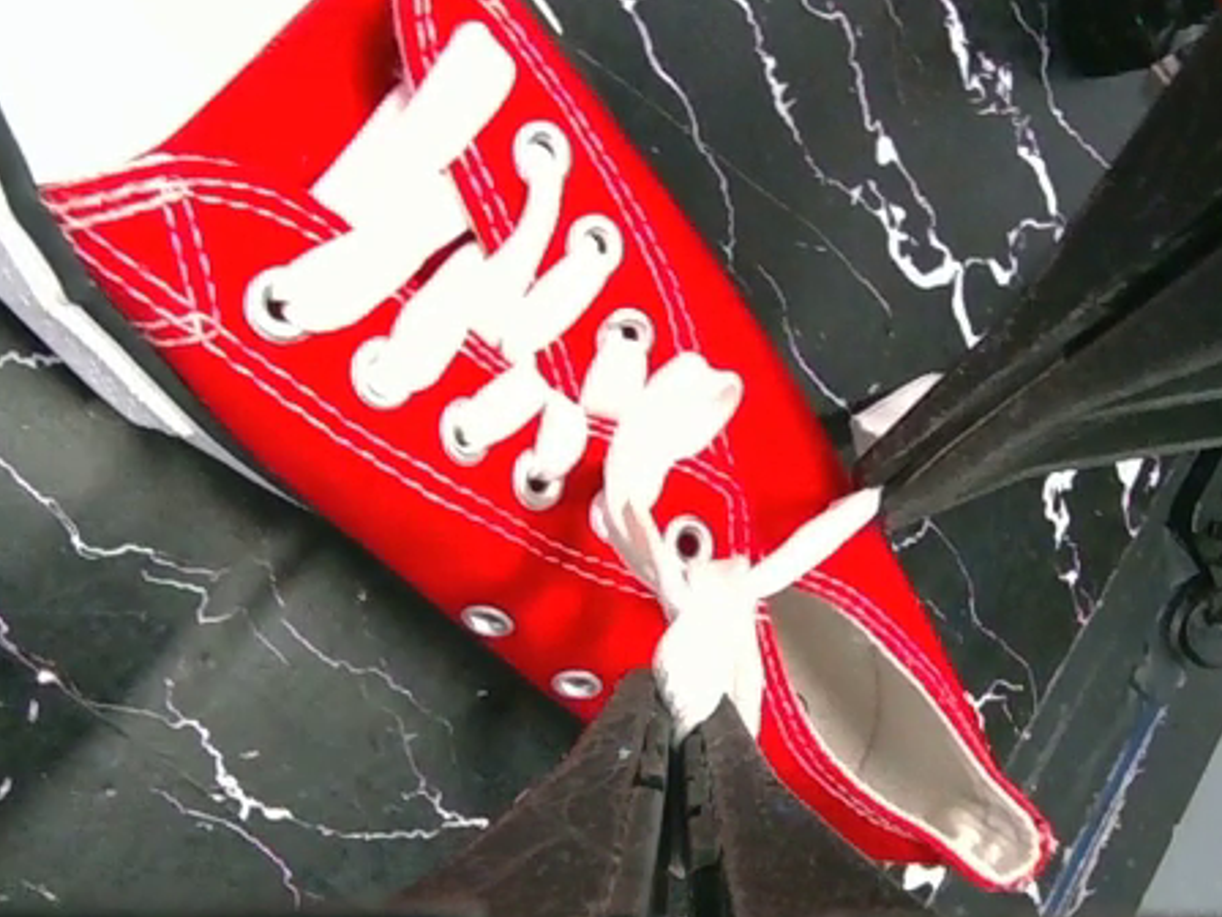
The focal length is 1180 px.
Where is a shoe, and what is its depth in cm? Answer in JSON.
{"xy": [257, 148], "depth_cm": 14.8}
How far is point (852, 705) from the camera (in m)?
0.223
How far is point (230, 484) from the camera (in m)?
0.194
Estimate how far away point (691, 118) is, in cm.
24.6
